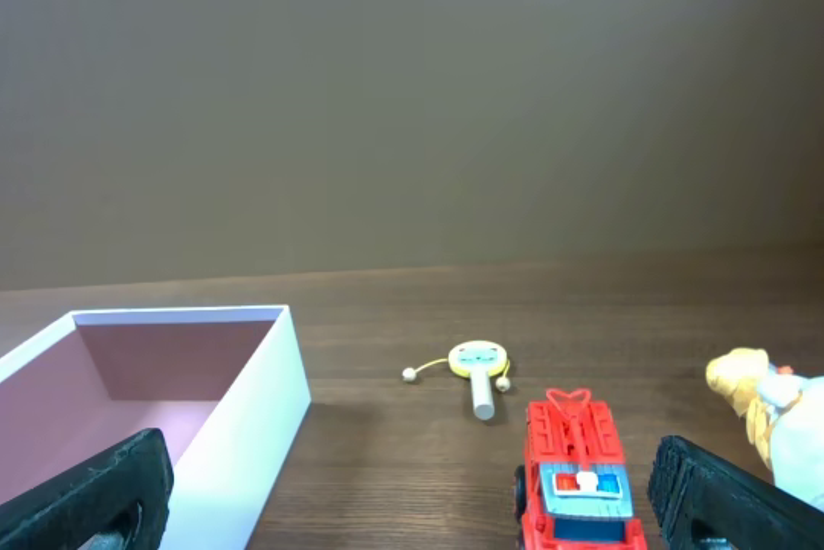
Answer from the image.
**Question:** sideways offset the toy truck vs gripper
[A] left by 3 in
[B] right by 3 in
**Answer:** [B]

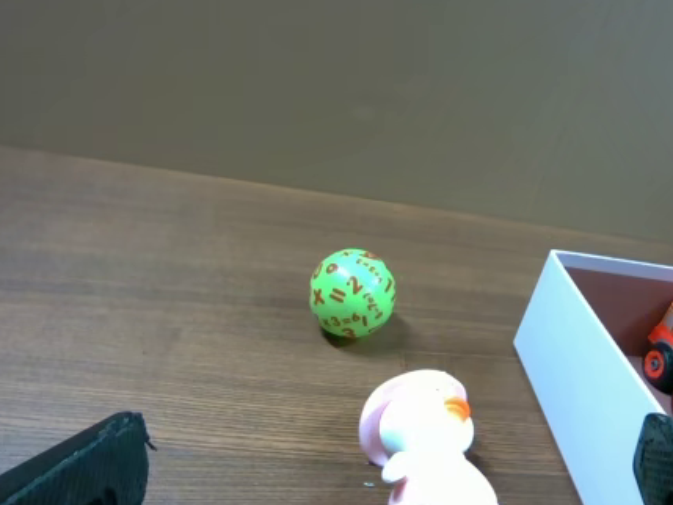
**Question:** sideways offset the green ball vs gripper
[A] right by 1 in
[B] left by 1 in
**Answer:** [B]

